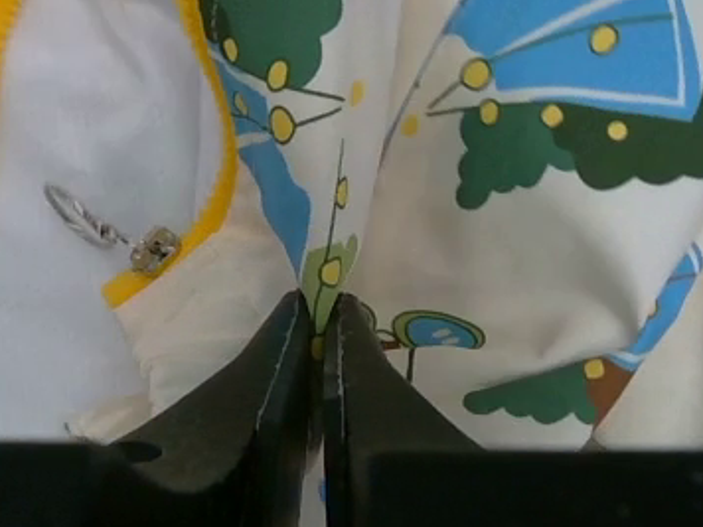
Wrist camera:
**Question:** Report the depth value at pixel 384,184.
A) 0.05m B) 0.18m C) 0.09m
**Answer:** B) 0.18m

**Question:** I wonder if pixel 301,346 is further away from the camera than pixel 226,350.
A) Yes B) No
**Answer:** B) No

**Question:** How much distance separates the camera from pixel 700,293?
A) 0.18m B) 0.13m
**Answer:** A) 0.18m

**Question:** Now find how far pixel 226,350 is from pixel 407,75.
A) 0.07m B) 0.15m C) 0.32m
**Answer:** A) 0.07m

**Question:** Report the depth value at pixel 407,75.
A) 0.11m B) 0.07m C) 0.04m D) 0.17m
**Answer:** D) 0.17m

